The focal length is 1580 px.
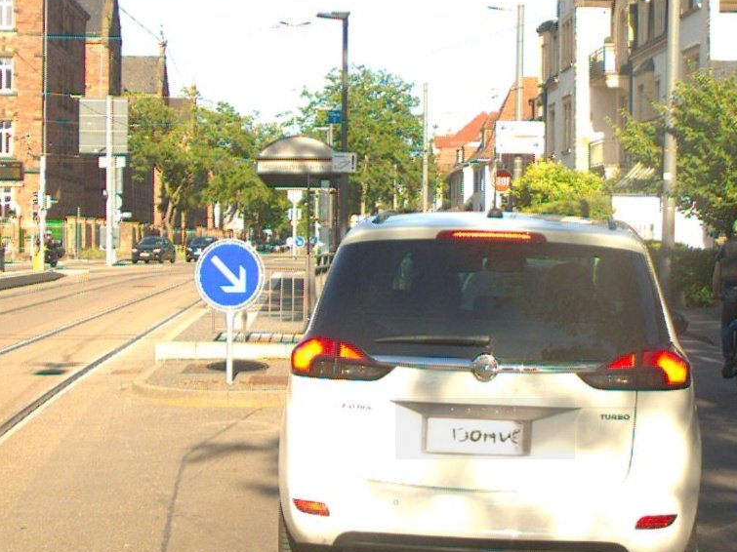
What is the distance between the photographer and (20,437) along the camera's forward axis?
12.1 meters

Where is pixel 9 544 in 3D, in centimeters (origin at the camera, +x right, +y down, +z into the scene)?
(-179, 128, 797)

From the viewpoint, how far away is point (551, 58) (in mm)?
74590

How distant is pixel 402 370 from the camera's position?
6.18 m

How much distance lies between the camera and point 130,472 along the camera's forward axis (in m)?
10.4

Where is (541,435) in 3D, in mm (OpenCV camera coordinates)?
(707, 622, 6462)

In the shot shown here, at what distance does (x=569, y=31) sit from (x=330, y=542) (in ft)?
209

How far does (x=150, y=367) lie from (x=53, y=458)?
7335 mm

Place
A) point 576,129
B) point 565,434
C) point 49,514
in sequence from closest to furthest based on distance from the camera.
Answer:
1. point 565,434
2. point 49,514
3. point 576,129

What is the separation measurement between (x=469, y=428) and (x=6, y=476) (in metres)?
4.79

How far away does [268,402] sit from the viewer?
1466 cm

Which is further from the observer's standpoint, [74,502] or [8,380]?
[8,380]

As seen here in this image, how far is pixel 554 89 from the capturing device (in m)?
72.2

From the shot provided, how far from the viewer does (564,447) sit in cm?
622

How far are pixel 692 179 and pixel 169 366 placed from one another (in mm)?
20097

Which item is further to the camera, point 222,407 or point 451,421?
point 222,407

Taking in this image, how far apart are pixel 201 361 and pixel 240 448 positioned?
239 inches

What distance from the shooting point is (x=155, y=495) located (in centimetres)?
928

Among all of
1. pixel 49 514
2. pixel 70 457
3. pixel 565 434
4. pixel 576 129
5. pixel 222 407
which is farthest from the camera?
pixel 576 129

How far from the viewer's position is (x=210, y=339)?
18.0 meters

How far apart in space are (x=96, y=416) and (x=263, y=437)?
79.1 inches

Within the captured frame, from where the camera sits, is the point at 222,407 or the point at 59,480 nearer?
the point at 59,480

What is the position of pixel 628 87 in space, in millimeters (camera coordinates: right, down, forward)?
(10560, -7318, 63553)
